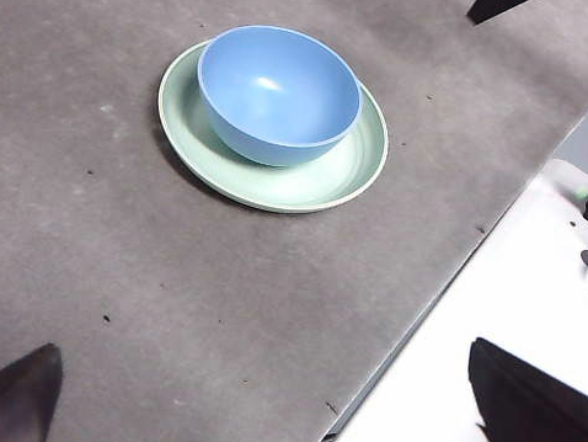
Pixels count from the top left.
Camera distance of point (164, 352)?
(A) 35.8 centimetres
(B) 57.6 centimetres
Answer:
A
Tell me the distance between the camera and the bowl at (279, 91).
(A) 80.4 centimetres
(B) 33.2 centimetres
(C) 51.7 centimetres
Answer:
C
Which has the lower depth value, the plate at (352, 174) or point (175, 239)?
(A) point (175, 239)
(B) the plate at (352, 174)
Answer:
A
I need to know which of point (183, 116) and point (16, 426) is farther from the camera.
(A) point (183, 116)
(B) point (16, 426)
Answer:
A
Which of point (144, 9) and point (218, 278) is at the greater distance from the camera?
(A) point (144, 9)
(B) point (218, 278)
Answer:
A
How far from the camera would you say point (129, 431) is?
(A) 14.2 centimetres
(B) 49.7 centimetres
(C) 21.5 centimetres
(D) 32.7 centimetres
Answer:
D
